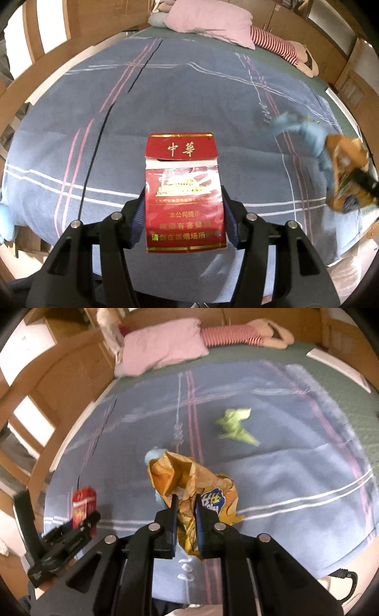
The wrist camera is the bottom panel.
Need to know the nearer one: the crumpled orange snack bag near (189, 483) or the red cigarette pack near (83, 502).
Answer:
the crumpled orange snack bag
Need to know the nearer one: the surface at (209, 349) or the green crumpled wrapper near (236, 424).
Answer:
the green crumpled wrapper near (236, 424)
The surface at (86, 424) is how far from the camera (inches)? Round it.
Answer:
22 in
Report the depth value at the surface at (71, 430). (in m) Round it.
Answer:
0.54 m
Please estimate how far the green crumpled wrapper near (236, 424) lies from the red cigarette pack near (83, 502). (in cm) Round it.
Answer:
36 cm
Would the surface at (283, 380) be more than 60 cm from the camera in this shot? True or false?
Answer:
false
